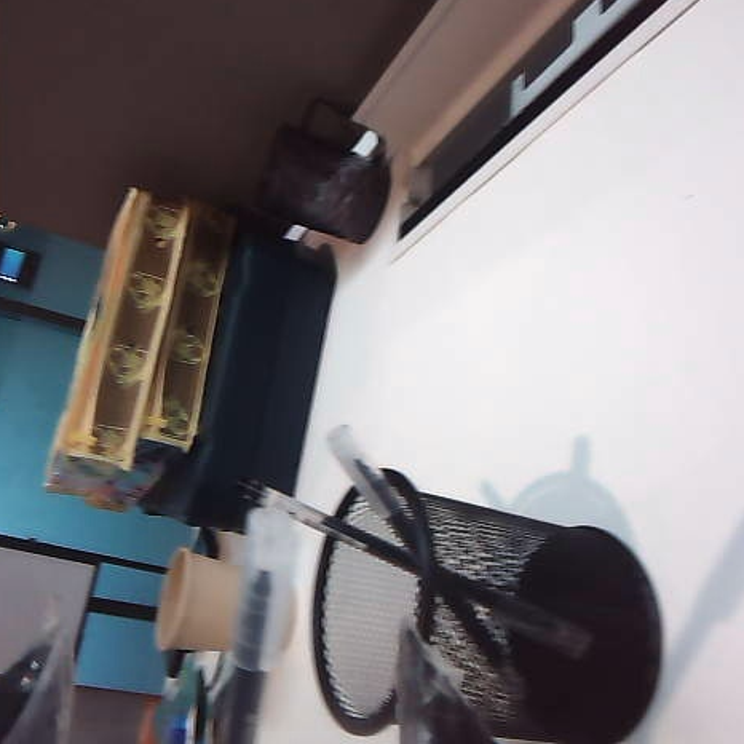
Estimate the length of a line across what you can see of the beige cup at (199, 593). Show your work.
Real size ≈ 6.6 cm
Edge pixels: (192, 648), (205, 557)
Apparent size = √((205 - 192)² + (648 - 557)²) = 92 px
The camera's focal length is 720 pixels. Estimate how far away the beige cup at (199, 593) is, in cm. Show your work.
Depth = focal length · real size / apparent size = 720 · 6.6 / 92 = 51.7 cm
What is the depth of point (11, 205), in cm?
80.4
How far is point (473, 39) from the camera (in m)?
0.489
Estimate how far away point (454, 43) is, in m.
0.495
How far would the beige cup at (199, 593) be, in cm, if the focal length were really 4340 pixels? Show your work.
Depth = focal length · real size / apparent size = 4340 · 6.6 / 92 = 311.3 cm
